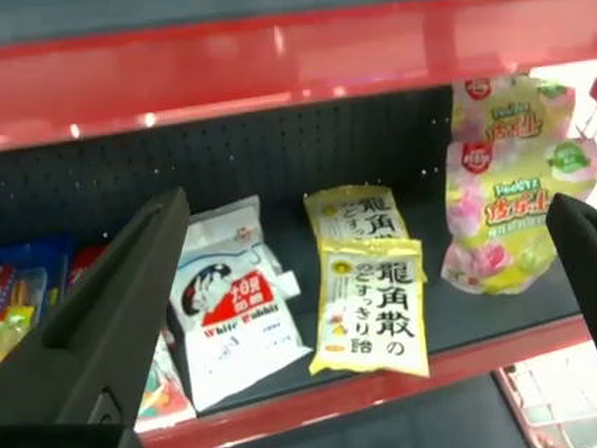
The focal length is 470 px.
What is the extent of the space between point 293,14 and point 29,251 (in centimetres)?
55.8

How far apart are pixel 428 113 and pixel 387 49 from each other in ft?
1.491

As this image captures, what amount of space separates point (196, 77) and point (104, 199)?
1.532 ft

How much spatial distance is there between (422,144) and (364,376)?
352mm

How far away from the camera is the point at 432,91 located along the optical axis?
0.626 metres

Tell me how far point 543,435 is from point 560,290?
0.401 m

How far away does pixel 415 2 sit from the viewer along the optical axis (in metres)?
0.221

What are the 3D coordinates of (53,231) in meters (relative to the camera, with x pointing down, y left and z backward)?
(0.010, 0.325, -0.648)

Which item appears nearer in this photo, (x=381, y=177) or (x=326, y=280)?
(x=326, y=280)

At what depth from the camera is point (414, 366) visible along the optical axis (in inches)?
19.90

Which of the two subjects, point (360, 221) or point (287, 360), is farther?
point (360, 221)

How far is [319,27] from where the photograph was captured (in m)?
0.214

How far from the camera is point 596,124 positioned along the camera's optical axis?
59.5 centimetres

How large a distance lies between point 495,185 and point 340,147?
0.232 meters

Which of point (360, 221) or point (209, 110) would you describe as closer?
point (209, 110)

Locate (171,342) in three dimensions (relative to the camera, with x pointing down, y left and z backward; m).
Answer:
(0.135, 0.144, -0.544)

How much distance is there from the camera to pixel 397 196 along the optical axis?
2.325 feet

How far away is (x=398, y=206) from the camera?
0.694m

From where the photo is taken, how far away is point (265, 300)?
1.807ft

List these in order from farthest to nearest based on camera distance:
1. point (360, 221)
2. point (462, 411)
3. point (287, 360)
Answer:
point (462, 411), point (360, 221), point (287, 360)

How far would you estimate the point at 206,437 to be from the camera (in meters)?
0.509

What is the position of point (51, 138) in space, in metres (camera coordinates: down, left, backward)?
(-0.038, 0.109, -0.216)

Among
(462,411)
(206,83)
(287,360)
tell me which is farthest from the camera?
(462,411)
